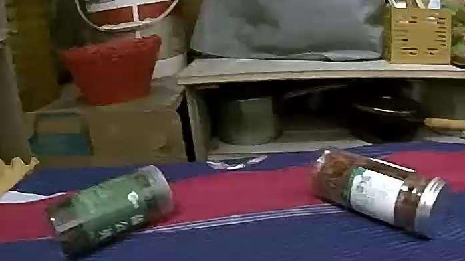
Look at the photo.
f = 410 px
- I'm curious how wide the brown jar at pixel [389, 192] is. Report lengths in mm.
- 56 mm wide.
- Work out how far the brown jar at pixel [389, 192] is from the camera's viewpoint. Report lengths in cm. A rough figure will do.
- Looks like 38 cm.
